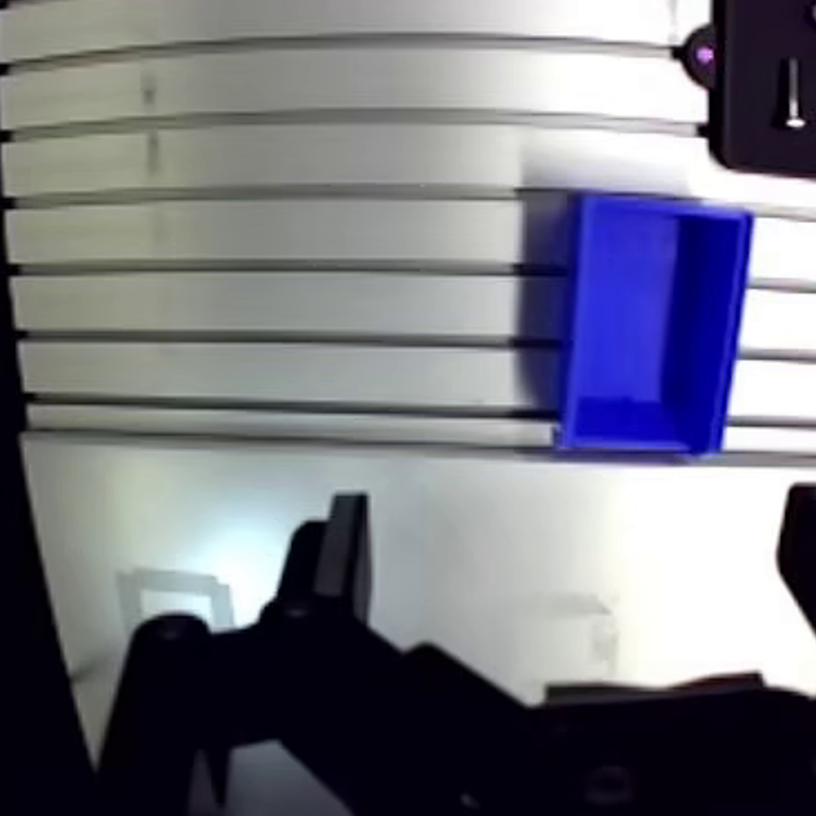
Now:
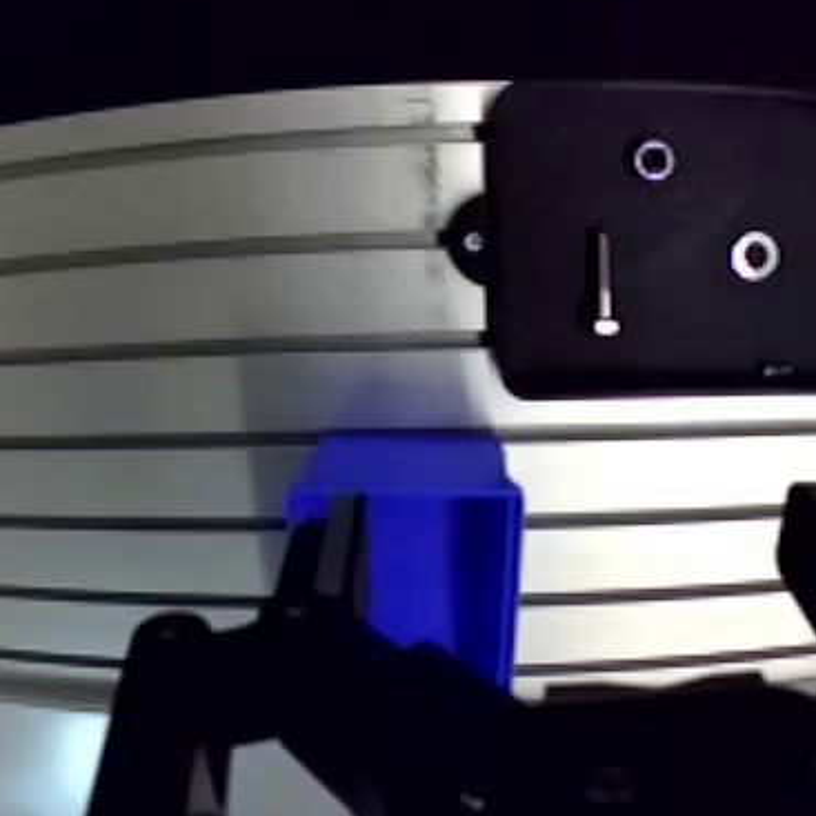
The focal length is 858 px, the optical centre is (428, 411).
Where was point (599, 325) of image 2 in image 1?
[790, 122]
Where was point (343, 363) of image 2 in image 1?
[598, 137]
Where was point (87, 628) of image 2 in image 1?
[332, 371]
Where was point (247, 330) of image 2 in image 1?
[527, 105]
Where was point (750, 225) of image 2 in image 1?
out of view
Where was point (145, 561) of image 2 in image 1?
[404, 302]
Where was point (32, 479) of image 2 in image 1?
[310, 224]
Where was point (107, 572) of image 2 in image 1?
[365, 313]
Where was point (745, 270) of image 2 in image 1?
out of view
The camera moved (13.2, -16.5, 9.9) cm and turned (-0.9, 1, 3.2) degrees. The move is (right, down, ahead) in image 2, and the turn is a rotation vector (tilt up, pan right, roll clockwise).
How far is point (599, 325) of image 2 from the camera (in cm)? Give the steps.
In image 1: (790, 122)
Lens distortion: too large to triangulate
Estimated depth: about 38.8 cm
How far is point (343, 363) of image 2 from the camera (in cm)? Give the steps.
In image 1: (598, 137)
Lens distortion: too large to triangulate
Estimated depth: about 42.0 cm
